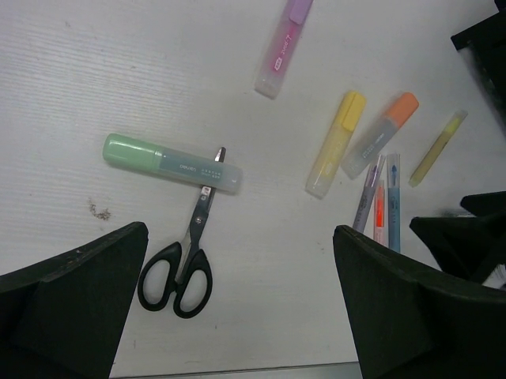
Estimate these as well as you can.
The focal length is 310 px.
> Reading the picture as a north-up map, is the green highlighter at (x=171, y=163) further north than the black-handled scissors at (x=186, y=257)?
Options: no | yes
yes
> With the camera's leftward direction counted as positive, is the sideways correction the gripper needs to line up with the green highlighter at (x=171, y=163) positive or negative?
Options: negative | positive
positive
